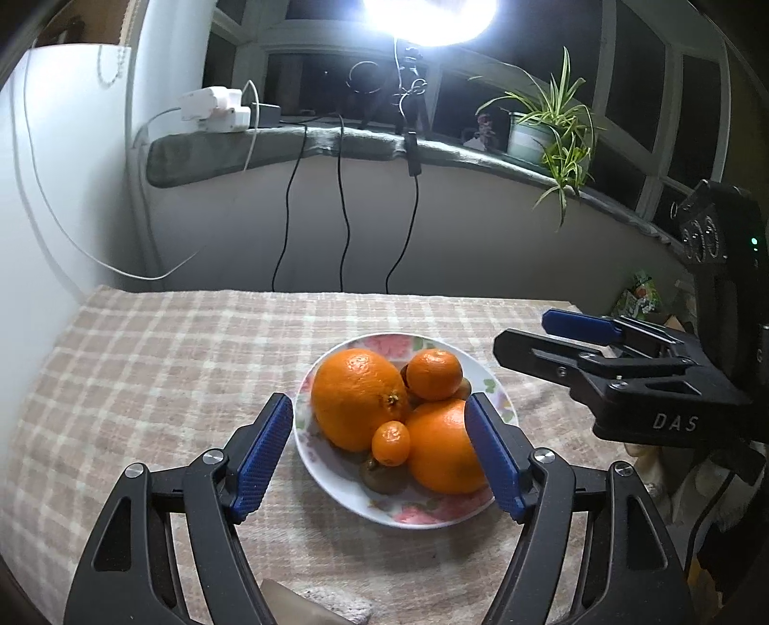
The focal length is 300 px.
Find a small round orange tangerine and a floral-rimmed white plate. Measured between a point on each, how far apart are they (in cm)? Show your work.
Small round orange tangerine: pixel (390, 443), depth ≈ 16.3 cm
Floral-rimmed white plate: pixel (415, 508), depth ≈ 16.2 cm
Difference across the image ≈ 5.2 cm
Depth difference = 16.3 - 16.2 = 0.1 cm
Total distance = sqrt(difference across the image^2 + depth difference^2) = sqrt(5.2^2 + 0.1^2) = 5.2 cm
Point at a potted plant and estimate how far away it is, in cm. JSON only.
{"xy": [559, 137], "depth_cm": 34.0}
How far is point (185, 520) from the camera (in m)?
0.137
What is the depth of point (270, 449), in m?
0.085
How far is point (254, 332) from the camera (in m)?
0.300
